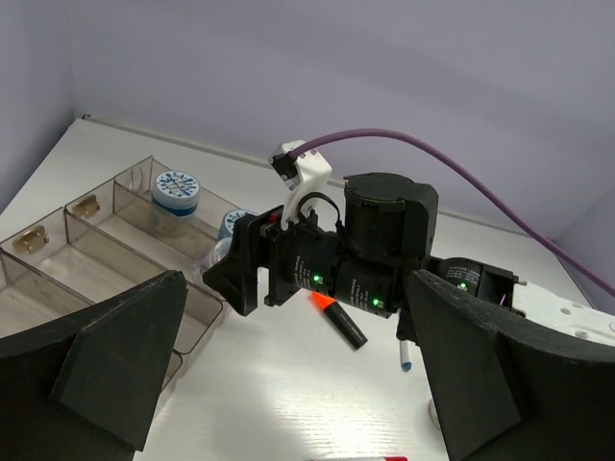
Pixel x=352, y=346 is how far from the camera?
Approximately 52.6 centimeters.
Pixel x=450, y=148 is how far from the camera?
Approximately 80.5 centimeters.
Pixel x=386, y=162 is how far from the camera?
Approximately 82.0 centimeters.
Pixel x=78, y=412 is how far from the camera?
Approximately 8.4 centimeters.
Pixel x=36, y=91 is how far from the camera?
Approximately 53.8 centimeters.
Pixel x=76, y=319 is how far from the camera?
Approximately 9.4 centimeters.
